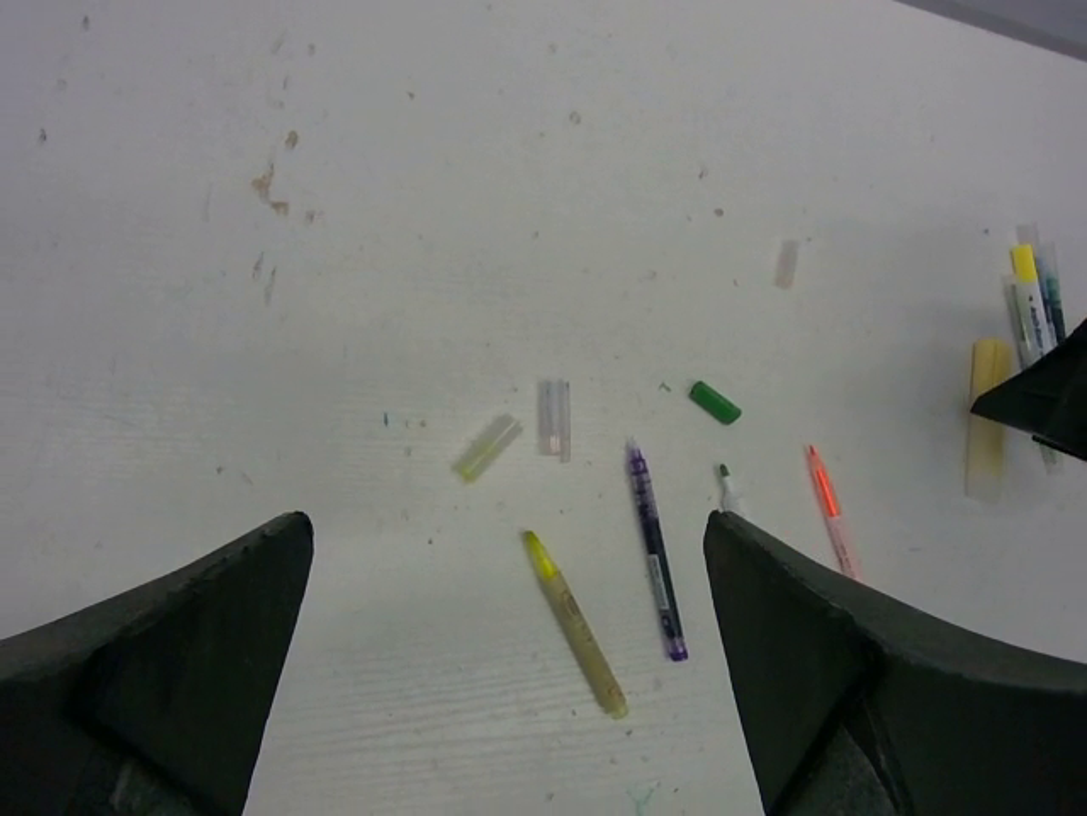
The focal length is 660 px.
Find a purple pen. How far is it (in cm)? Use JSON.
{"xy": [639, 471], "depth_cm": 36.4}
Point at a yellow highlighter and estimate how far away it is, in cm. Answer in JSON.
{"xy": [574, 628], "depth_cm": 33.7}
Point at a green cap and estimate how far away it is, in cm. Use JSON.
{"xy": [704, 395], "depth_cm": 38.7}
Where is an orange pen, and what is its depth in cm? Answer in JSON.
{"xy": [824, 492], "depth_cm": 40.8}
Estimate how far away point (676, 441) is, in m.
0.383
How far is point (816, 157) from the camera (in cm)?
46.0
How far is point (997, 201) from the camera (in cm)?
52.1
